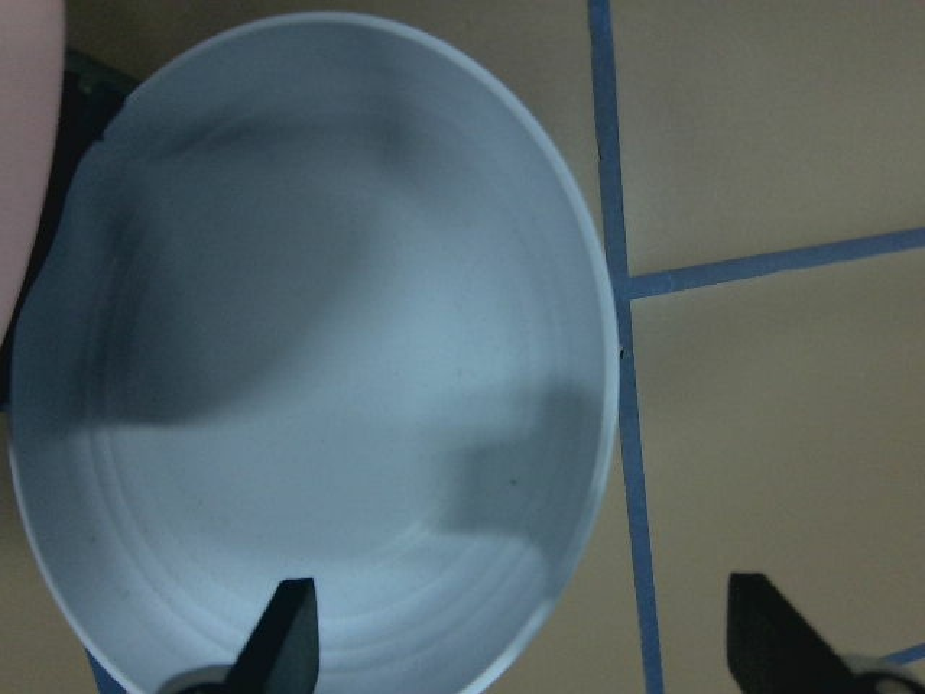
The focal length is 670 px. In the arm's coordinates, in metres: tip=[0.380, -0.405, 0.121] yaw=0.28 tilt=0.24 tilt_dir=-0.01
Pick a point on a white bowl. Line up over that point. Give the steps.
White bowl: pixel (315, 336)
Spot straight below the gripper: (516, 587)
Gap right in the image ≈ -0.043 m
Gap up in the image ≈ 0.052 m
Image right, in the arm's axes = (cos(yaw), sin(yaw)) = (cos(0.28), sin(0.28)) = (0.961, 0.276)
Image up, in the arm's axes = (-sin(yaw), cos(yaw)) = (-0.276, 0.961)
Move = gap right * image right + gap up * image up = -0.043 * (0.961, 0.276) + 0.052 * (-0.276, 0.961) = (-0.056, 0.038) m
Target = tip + move = (0.380, -0.405) + (-0.056, 0.038) = (0.324, -0.367) m
Length of the move = sqrt((-0.056)^2 + 0.038^2) = 0.068 m
Lined up before moving (within 0.02 m)? 0.068 >= 0.02, so no
